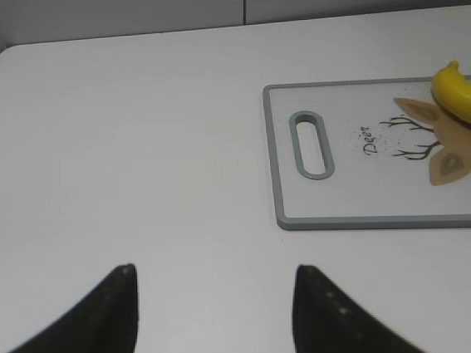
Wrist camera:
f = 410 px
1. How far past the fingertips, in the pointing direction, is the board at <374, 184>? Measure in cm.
Close to 29.4 cm.
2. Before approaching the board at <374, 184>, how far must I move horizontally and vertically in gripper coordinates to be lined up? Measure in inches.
It's 6.6 in right and 2.8 in down in the gripper's frame.
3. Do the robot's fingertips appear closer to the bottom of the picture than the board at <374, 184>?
Yes.
